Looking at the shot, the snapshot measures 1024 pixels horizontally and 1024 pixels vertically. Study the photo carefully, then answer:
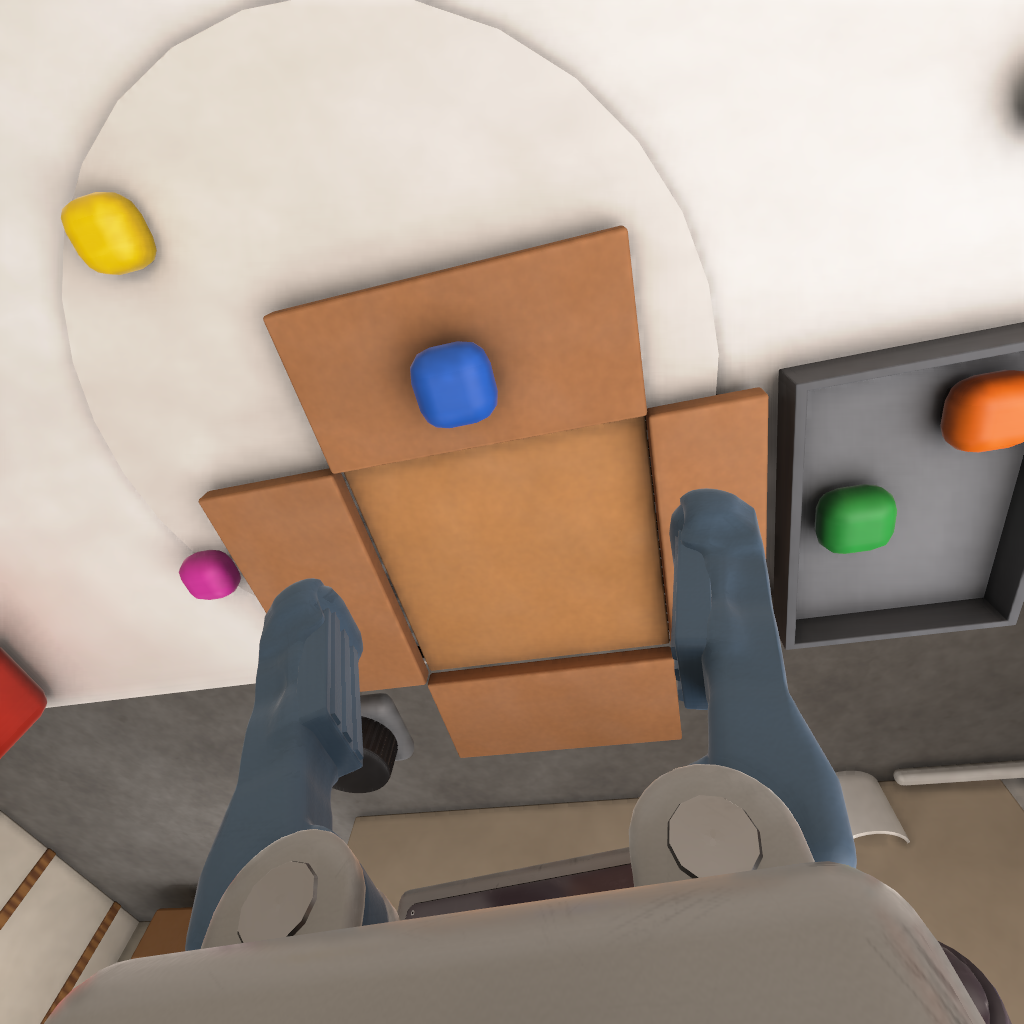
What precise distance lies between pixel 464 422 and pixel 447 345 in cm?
3.7

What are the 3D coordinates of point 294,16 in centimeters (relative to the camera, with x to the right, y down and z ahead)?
(-8.8, -20.0, 21.9)

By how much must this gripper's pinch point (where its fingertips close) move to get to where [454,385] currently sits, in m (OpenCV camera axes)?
(-0.025, -0.072, 0.128)

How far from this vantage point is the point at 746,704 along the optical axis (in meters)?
0.071

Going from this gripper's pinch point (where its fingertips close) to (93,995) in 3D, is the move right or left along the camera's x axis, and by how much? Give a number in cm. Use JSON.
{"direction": "left", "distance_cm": 3.4}

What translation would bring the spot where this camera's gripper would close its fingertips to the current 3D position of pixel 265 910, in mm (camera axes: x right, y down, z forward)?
(-27, 32, -60)

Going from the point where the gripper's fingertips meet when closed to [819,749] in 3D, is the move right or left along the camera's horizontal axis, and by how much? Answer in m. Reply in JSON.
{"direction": "right", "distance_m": 0.038}

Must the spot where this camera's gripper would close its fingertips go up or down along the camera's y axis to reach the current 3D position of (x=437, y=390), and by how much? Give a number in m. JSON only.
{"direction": "up", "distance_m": 0.071}

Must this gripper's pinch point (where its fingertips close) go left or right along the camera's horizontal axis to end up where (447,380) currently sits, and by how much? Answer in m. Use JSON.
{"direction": "left", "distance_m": 0.028}

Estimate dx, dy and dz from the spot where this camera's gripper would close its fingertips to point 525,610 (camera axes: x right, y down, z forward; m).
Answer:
(0.011, 0.054, 0.252)

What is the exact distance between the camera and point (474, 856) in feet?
6.787

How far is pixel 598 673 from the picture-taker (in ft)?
1.260

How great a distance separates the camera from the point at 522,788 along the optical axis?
84.31 inches

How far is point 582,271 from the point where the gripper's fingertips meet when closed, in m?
0.179

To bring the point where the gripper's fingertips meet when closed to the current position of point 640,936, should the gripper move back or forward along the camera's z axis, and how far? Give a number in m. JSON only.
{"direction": "back", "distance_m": 0.083}

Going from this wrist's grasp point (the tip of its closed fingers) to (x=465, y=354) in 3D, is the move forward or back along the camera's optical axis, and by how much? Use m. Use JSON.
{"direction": "forward", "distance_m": 0.125}

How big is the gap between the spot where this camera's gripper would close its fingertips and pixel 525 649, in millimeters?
286

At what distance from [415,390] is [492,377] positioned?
37 mm

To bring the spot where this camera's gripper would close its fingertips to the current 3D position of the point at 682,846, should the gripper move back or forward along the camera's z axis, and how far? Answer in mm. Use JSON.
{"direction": "back", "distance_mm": 66}

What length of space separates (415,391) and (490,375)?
0.037 meters
